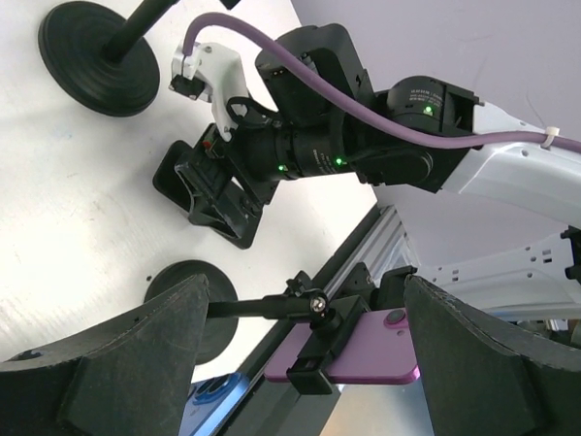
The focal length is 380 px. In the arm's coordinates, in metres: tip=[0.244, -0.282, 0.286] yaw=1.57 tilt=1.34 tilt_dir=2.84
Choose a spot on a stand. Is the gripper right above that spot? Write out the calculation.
Stand: at (95, 52)
Where the gripper would land: (53, 324)
Gap right in the image ~ -0.018 m, after correcting for the viewing angle (in raw pixels, the point is right of the landing spot)
Gap up in the image ~ 0.253 m
Image right, in the arm's axes = (cos(yaw), sin(yaw)) = (cos(1.57), sin(1.57)) = (0.001, 1.000)
Image up, in the arm's axes = (-sin(yaw), cos(yaw)) = (-1.000, 0.001)
Move = gap right * image right + gap up * image up = -0.018 * (0.001, 1.000) + 0.253 * (-1.000, 0.001) = (-0.253, -0.018) m
Goal = tip + move = (0.244, -0.282) + (-0.253, -0.018) = (-0.009, -0.300) m
Distance to move = sqrt((-0.253)**2 + (-0.018)**2) = 0.254 m
Lined up (within 0.02 m)? 0.254 >= 0.02, so no
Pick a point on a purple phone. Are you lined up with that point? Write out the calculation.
Purple phone: at (377, 356)
Where the gripper would land: (53, 324)
Gap right in the image ~ 0.134 m
Gap up in the image ~ -0.027 m
Image right, in the arm's axes = (cos(yaw), sin(yaw)) = (cos(1.57), sin(1.57)) = (0.001, 1.000)
Image up, in the arm's axes = (-sin(yaw), cos(yaw)) = (-1.000, 0.001)
Move = gap right * image right + gap up * image up = 0.134 * (0.001, 1.000) + (-0.027) * (-1.000, 0.001) = (0.027, 0.134) m
Goal = tip + move = (0.244, -0.282) + (0.027, 0.134) = (0.271, -0.148) m
Distance to move = sqrt(0.027**2 + 0.134**2) = 0.137 m
Lined up (within 0.02 m)? 0.137 >= 0.02, so no
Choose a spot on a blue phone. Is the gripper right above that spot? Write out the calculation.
Blue phone: at (213, 397)
Where the gripper would land: (53, 324)
Gap right in the image ~ 0.023 m
Gap up in the image ~ -0.048 m
Image right, in the arm's axes = (cos(yaw), sin(yaw)) = (cos(1.57), sin(1.57)) = (0.001, 1.000)
Image up, in the arm's axes = (-sin(yaw), cos(yaw)) = (-1.000, 0.001)
Move = gap right * image right + gap up * image up = 0.023 * (0.001, 1.000) + (-0.048) * (-1.000, 0.001) = (0.048, 0.023) m
Goal = tip + move = (0.244, -0.282) + (0.048, 0.023) = (0.292, -0.259) m
Distance to move = sqrt(0.048**2 + 0.023**2) = 0.053 m
Lined up (within 0.02 m)? 0.053 >= 0.02, so no
